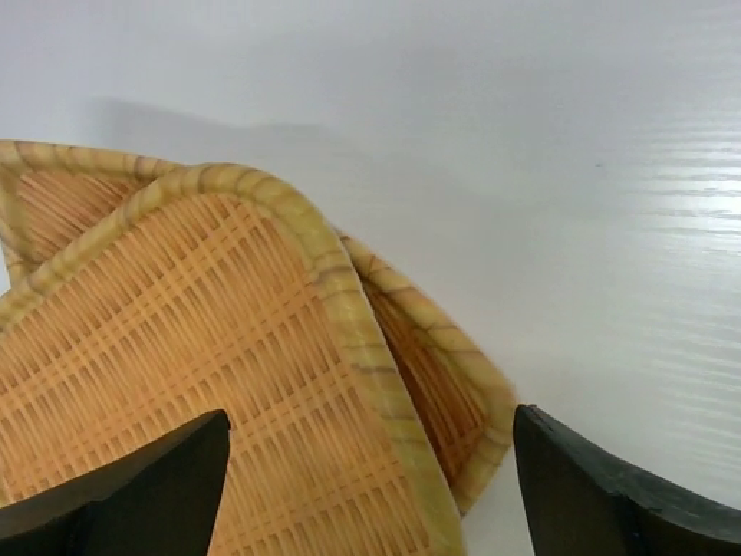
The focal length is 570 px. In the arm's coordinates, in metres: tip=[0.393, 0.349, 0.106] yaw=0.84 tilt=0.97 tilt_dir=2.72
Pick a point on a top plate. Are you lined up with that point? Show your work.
Top plate: pixel (223, 331)
Going straight down, the gripper lands at: (401, 415)
Error right in the picture ≈ -0.068 m
Error up in the picture ≈ 0.028 m
Picture right, in the arm's axes = (cos(yaw), sin(yaw)) = (cos(0.84), sin(0.84)) = (0.667, 0.745)
Picture up, in the arm's axes = (-sin(yaw), cos(yaw)) = (-0.745, 0.667)
Move = error right × picture right + error up × picture up = -0.068 × (0.667, 0.745) + 0.028 × (-0.745, 0.667) = (-0.066, -0.032) m
New position = tip + move = (0.393, 0.349) + (-0.066, -0.032) = (0.327, 0.317) m
Length of the move = √((-0.066)² + (-0.032)²) = 0.073 m
Lined up (within 0.02 m)? 0.073 ≥ 0.02, so no
